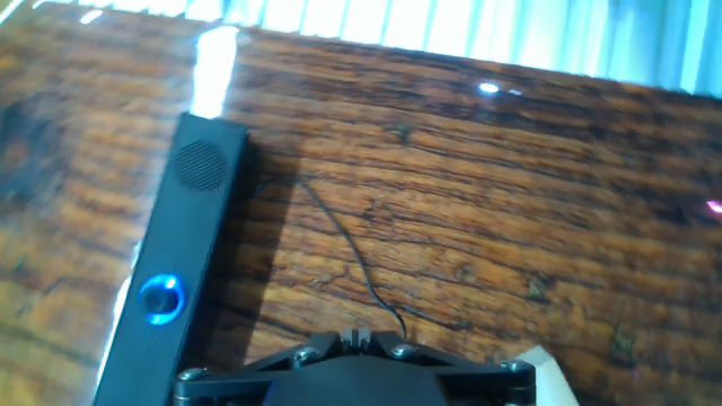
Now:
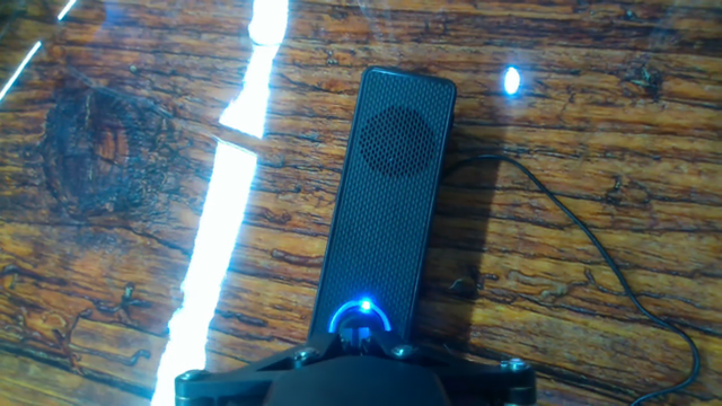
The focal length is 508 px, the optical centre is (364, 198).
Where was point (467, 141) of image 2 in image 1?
[272, 166]
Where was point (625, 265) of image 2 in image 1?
[371, 264]
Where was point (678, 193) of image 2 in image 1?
[413, 215]
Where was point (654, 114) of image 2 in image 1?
[403, 156]
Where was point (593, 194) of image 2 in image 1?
[356, 211]
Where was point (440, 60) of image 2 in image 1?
[260, 104]
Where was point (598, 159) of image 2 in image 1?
[362, 186]
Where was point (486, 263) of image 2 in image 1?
[278, 257]
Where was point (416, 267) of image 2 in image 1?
[206, 257]
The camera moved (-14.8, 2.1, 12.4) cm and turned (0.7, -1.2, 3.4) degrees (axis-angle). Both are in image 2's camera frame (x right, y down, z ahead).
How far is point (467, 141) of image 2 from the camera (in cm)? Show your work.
Match in image 1: (272, 166)
Lens distortion: small
With the camera's turn undone = (272, 166) rotated by (-0.7, 1.2, -3.4) degrees = (281, 177)
Parallax in x = 281 − 467 = -186 px
Pixels from centre = 281 − 364 = -83 px
Depth = (focal length × move right − pixels from centre × move ahead) / parallax = (508 × (-14.8) − (-83) × 12.4) / (-186) = (-7518.4 − (-1029.2)) / (-186) = -6489.2 / (-186) = 34.9 cm
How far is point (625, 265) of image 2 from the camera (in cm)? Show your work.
Match in image 1: (371, 264)
Lens distortion: small
With the camera's turn undone = (371, 264) rotated by (-0.7, 1.2, -3.4) degrees = (386, 270)
Parallax in x = 386 − 625 = -239 px
Pixels from centre = 386 − 364 = 22 px
Depth = (focal length × move right − pixels from centre × move ahead) / parallax = (508 × (-14.8) − 22 × 12.4) / (-239) = (-7518.4 − 272.8) / (-239) = -7791.2 / (-239) = 32.6 cm
